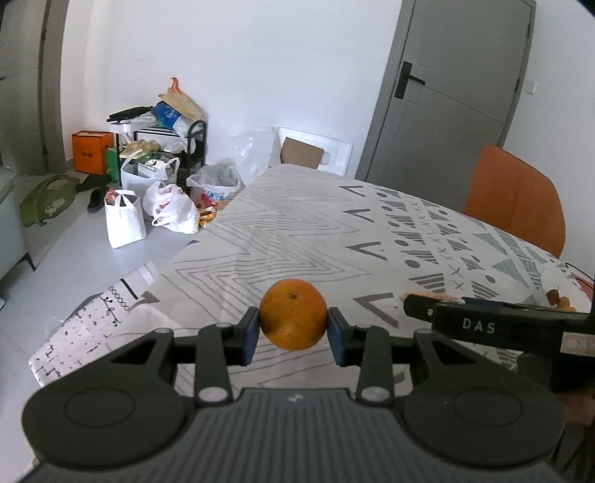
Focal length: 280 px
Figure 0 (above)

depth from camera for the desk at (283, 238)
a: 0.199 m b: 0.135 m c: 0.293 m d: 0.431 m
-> c
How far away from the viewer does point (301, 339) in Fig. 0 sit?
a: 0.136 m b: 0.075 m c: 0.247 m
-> a
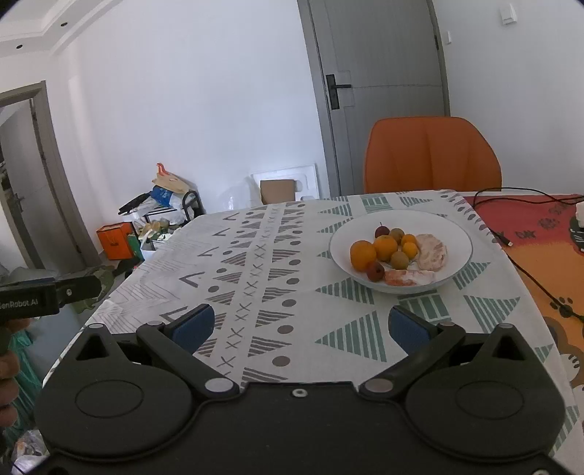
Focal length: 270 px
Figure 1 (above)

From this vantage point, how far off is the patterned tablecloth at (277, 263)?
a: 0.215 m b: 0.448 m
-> b
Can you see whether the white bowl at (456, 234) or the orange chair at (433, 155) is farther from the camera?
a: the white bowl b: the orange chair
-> b
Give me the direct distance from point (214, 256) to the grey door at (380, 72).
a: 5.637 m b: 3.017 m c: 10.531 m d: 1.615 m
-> d
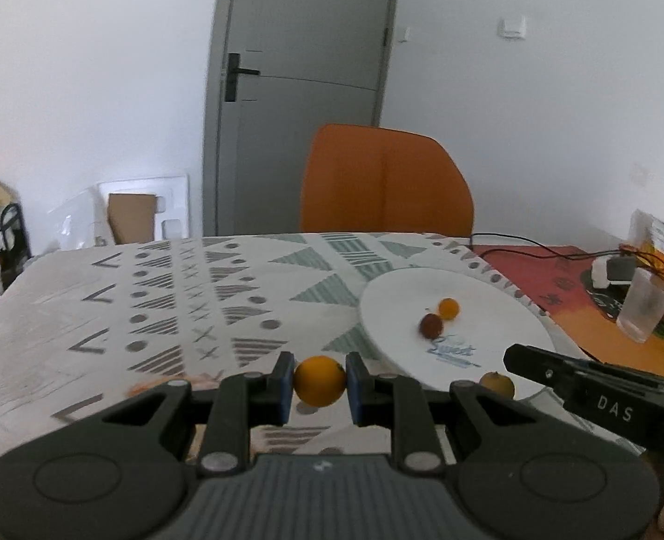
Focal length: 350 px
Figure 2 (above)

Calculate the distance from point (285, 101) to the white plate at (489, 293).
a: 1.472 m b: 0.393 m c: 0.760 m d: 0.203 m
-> a
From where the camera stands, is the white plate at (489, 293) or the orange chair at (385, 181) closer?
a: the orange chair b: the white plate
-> b
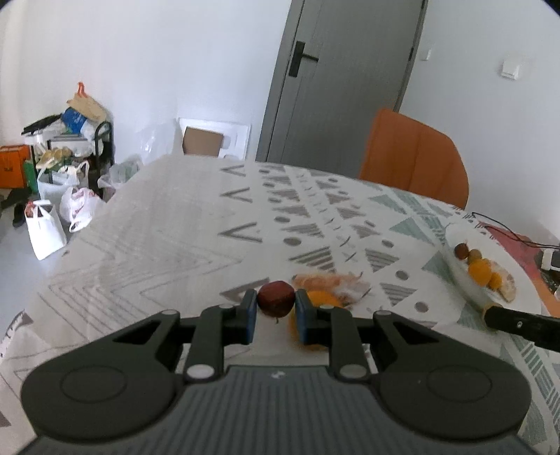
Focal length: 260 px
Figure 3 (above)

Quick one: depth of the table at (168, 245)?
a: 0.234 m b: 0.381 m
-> a
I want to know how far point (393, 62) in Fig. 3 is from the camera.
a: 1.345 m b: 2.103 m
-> a
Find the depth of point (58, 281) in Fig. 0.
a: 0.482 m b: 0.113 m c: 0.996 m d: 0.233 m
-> c
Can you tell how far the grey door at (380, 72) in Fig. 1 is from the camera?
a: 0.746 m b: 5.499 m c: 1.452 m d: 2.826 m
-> c
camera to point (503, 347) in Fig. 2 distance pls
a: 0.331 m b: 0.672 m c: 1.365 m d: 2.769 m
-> a
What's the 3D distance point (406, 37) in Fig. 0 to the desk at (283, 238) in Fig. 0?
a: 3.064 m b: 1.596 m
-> b
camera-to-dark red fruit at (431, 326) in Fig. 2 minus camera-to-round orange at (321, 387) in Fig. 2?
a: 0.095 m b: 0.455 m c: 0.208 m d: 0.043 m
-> c
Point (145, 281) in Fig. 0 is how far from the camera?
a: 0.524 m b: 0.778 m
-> a
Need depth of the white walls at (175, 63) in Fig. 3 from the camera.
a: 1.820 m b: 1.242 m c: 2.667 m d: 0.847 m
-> b
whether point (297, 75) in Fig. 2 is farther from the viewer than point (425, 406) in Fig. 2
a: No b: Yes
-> b
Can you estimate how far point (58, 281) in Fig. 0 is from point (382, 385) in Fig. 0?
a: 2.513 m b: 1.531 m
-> b
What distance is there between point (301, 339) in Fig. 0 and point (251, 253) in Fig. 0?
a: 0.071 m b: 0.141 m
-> b
